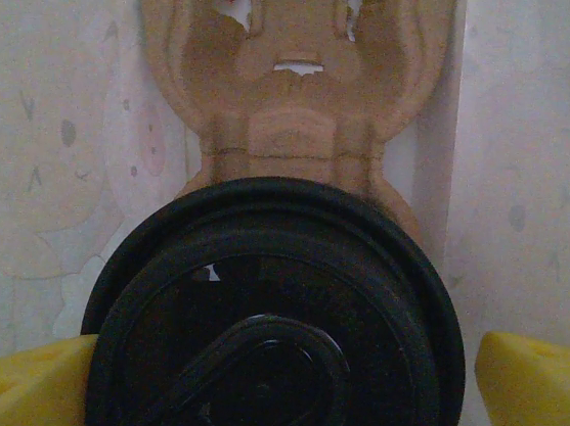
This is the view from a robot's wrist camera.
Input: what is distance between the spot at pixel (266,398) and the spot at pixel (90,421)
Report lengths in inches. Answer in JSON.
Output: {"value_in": 1.4}
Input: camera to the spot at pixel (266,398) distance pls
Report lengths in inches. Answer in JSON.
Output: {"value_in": 3.3}
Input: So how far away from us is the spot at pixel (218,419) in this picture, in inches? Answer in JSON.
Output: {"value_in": 3.3}
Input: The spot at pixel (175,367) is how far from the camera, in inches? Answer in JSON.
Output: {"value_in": 3.3}
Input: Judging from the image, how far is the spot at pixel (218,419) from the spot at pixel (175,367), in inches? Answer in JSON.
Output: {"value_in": 0.6}
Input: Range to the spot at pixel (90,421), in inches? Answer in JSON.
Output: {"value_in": 3.3}
